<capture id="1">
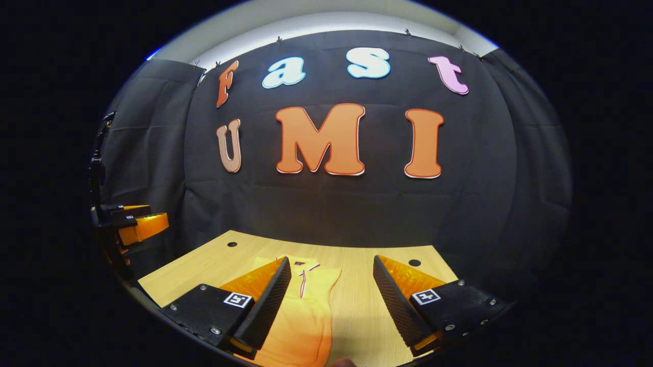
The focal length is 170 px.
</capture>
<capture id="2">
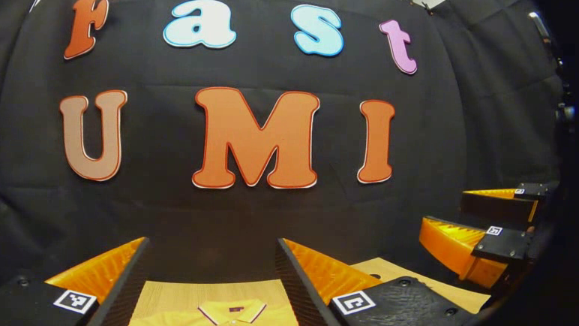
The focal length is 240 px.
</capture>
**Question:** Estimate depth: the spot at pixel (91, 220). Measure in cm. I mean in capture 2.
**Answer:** I'd estimate 54 cm.

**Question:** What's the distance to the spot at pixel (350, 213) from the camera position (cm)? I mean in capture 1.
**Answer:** Approximately 66 cm.

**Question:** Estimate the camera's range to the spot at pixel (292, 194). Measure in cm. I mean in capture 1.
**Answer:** I'd say 68 cm.

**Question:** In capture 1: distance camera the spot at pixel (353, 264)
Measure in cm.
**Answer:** The depth is 55 cm.

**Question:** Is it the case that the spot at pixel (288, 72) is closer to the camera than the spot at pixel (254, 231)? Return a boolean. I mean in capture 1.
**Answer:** True

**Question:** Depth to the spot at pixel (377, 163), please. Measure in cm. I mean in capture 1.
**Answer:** Approximately 58 cm.

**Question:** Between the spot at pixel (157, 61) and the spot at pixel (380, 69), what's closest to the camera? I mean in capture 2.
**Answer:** The spot at pixel (157, 61) is nearer.

